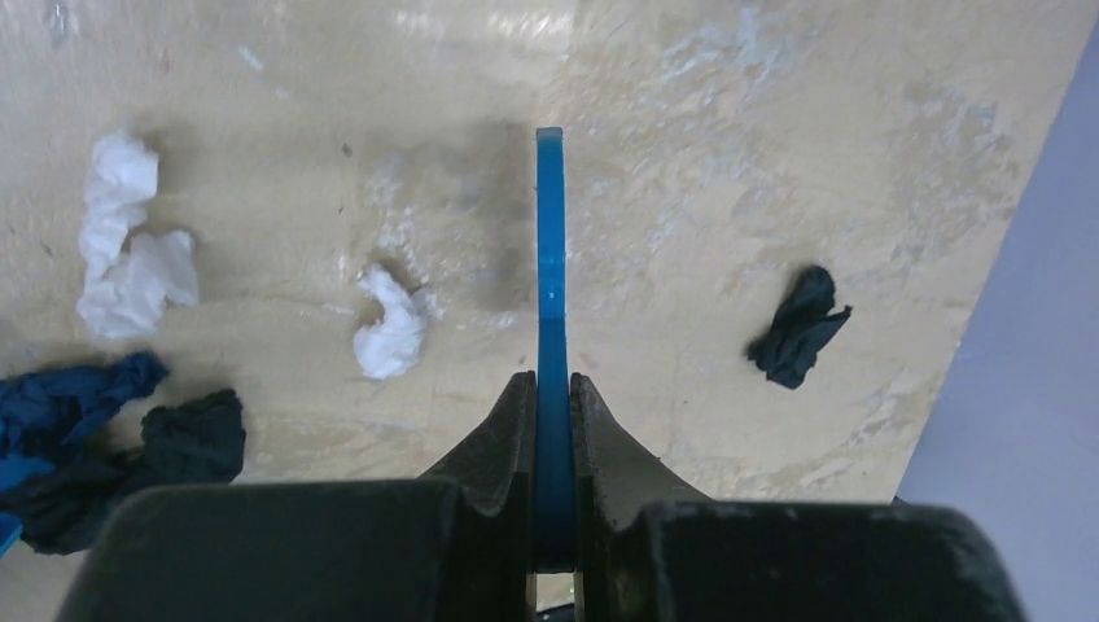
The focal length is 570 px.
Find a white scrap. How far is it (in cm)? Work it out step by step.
Location: (386, 342)
Endpoints: (385, 377), (394, 280)
Size in pixels = sqrt((394 - 385)^2 + (377 - 280)^2) = 97 px
Actual size ≈ 4.2 cm
Depth = focal length * actual size / size in pixels = 570 * 4.2 / 97 = 24.7 cm
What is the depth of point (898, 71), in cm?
27.9
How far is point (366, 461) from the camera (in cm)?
27.7
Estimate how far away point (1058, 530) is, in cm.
36.1
